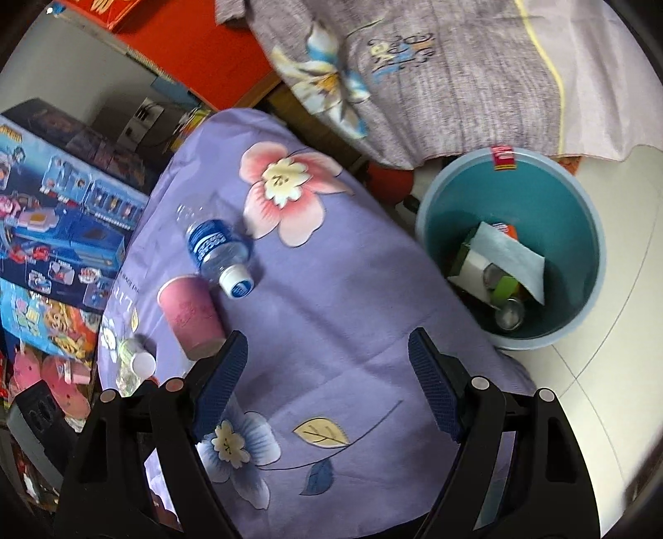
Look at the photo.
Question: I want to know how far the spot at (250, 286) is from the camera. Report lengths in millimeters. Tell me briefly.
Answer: Maybe 252 mm.

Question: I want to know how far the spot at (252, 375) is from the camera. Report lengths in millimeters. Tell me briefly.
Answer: Its depth is about 238 mm.

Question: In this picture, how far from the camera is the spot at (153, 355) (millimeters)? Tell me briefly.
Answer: Depth: 354 mm.

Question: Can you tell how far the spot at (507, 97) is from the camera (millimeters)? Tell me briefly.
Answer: I'd say 204 mm.

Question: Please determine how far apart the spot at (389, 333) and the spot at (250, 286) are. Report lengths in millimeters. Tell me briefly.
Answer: Straight line: 147 mm.

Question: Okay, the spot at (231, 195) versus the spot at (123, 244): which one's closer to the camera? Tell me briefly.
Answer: That would be the spot at (231, 195).

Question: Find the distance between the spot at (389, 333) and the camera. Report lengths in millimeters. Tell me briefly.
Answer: Looks like 182 mm.

